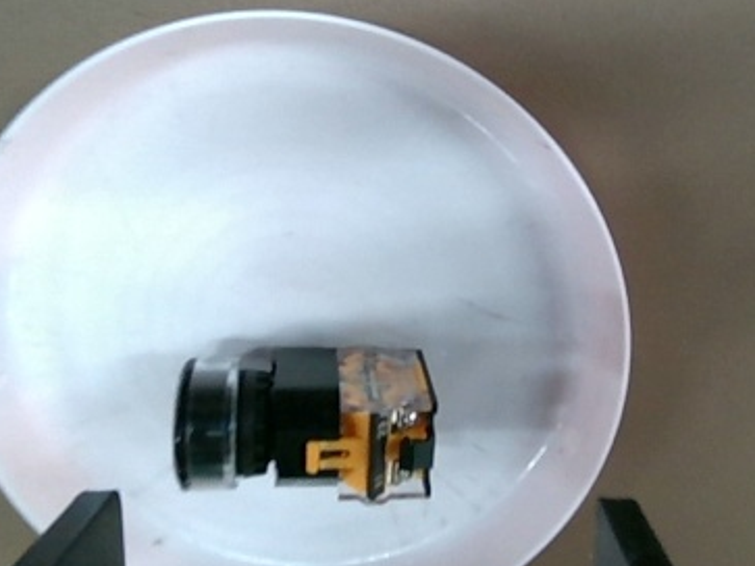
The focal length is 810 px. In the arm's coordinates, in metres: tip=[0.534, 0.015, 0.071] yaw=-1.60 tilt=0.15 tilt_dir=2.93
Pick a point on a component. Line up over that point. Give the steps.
Component: at (342, 417)
Where the gripper would land: (378, 417)
Error right in the image ≈ -0.009 m
Error up in the image ≈ 0.000 m
Image right, in the arm's axes = (cos(yaw), sin(yaw)) = (cos(-1.60), sin(-1.60)) = (-0.029, -1.000)
Image up, in the arm's axes = (-sin(yaw), cos(yaw)) = (1.000, -0.029)
Move = error right * image right + error up * image up = -0.009 * (-0.029, -1.000) + 0.000 * (1.000, -0.029) = (0.000, 0.009) m
Target = tip + move = (0.534, 0.015) + (0.000, 0.009) = (0.534, 0.024) m
Length of the move = sqrt(0.000^2 + 0.009^2) = 0.009 m
Lined up to begin with (within 0.02 m)? 0.009 < 0.02, so yes
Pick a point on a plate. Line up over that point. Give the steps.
Plate: at (236, 184)
Where the gripper would land: (378, 417)
Error right in the image ≈ -0.040 m
Error up in the image ≈ 0.054 m
Image right, in the arm's axes = (cos(yaw), sin(yaw)) = (cos(-1.60), sin(-1.60)) = (-0.029, -1.000)
Image up, in the arm's axes = (-sin(yaw), cos(yaw)) = (1.000, -0.029)
Move = error right * image right + error up * image up = -0.040 * (-0.029, -1.000) + 0.054 * (1.000, -0.029) = (0.055, 0.038) m
Target = tip + move = (0.534, 0.015) + (0.055, 0.038) = (0.589, 0.053) m
Length of the move = sqrt(0.055^2 + 0.038^2) = 0.067 m
Lined up to begin with (within 0.02 m)? 0.067 >= 0.02, so no
